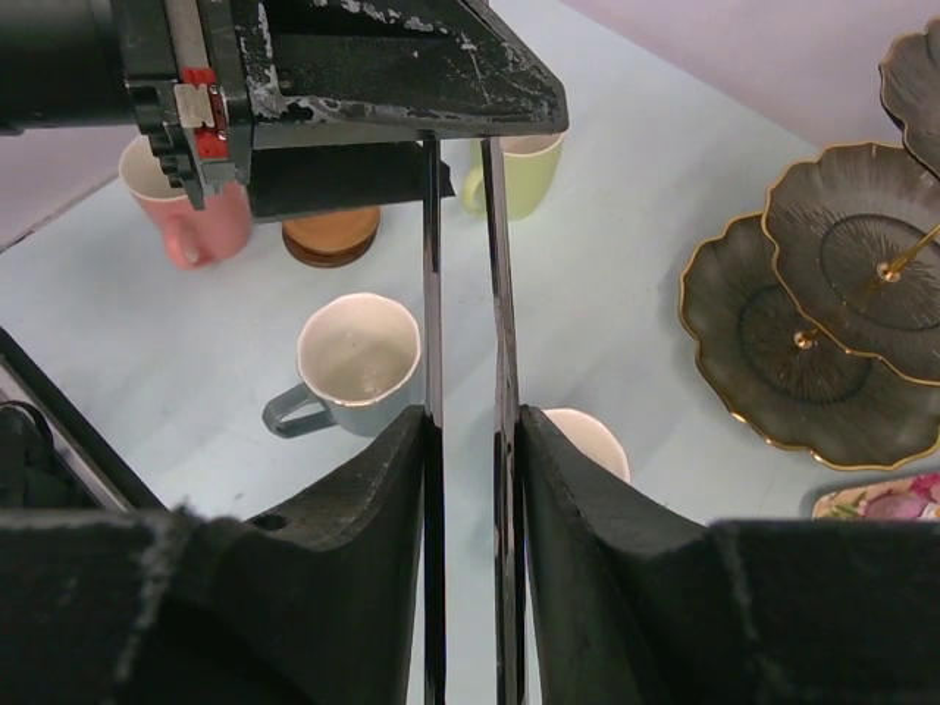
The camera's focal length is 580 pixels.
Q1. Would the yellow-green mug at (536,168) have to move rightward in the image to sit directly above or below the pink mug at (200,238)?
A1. No

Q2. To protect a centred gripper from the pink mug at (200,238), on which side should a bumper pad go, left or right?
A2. Left

